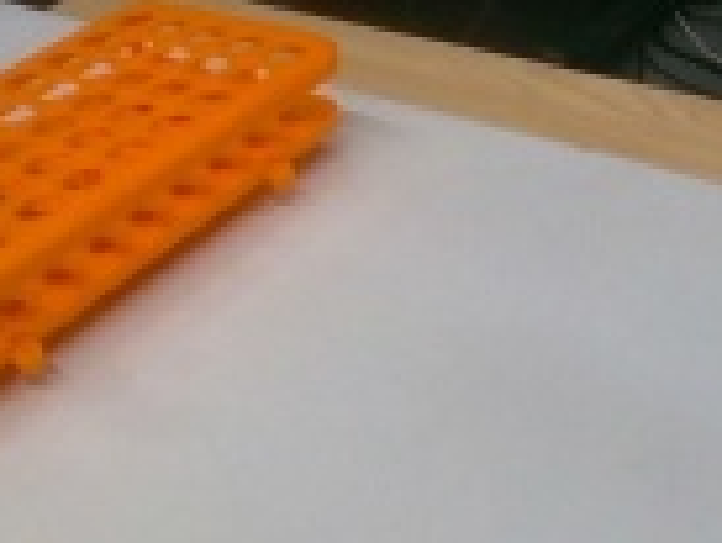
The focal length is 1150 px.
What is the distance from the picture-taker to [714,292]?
0.399 meters

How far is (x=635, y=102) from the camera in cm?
55.1

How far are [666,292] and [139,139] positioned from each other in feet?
0.640

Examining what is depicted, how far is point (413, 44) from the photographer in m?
0.626

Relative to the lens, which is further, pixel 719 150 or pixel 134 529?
pixel 719 150

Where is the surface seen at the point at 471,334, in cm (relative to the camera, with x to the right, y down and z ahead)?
(3.6, 2.2, 39.2)

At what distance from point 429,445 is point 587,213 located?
0.448 ft

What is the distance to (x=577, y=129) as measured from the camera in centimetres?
53.7

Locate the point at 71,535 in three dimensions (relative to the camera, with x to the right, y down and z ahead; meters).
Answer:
(-0.086, 0.078, 0.328)

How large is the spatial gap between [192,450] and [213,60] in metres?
0.194

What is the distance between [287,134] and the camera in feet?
1.543

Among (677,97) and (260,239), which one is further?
(677,97)

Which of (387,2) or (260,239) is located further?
(387,2)

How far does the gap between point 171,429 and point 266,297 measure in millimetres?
73

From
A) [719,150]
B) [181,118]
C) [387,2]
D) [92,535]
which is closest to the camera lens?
[92,535]

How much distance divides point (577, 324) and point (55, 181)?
0.620 feet

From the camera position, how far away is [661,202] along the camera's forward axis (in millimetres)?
445

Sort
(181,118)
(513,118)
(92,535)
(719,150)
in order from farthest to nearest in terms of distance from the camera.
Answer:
(513,118)
(719,150)
(181,118)
(92,535)

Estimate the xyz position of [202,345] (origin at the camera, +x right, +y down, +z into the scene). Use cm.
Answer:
(-5.6, 2.6, 39.7)

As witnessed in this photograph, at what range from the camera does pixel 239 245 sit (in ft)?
1.466

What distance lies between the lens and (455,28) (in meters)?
1.772

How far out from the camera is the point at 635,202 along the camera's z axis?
0.447 metres
